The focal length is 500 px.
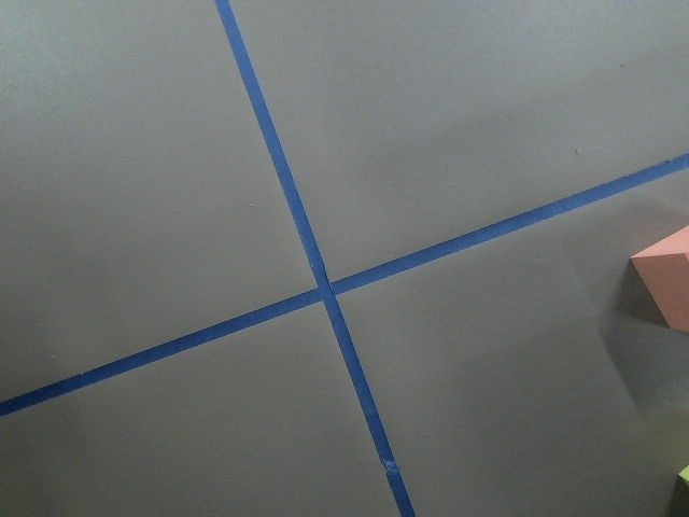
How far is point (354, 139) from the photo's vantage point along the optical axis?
0.37 m

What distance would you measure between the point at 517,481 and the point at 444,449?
58 mm

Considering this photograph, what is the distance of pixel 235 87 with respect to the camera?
0.37m

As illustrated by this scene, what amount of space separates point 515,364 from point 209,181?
25.9cm

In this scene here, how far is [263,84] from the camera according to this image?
0.37 metres

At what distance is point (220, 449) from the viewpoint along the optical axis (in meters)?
0.36

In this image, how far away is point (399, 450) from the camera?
1.190ft

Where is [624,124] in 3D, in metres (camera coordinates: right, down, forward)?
(0.203, -0.099, 0.363)

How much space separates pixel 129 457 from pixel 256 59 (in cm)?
30.5

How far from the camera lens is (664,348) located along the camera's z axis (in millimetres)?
361

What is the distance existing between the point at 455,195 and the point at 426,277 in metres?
0.06

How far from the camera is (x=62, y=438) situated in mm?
366

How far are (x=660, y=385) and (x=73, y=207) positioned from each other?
44.7 centimetres

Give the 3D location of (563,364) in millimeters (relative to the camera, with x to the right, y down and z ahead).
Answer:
(158, 75, 362)

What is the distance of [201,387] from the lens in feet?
1.20

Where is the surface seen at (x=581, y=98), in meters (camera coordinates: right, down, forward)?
(0.172, -0.118, 0.363)

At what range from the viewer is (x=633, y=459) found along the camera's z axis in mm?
360

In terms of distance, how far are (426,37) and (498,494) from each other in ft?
1.10
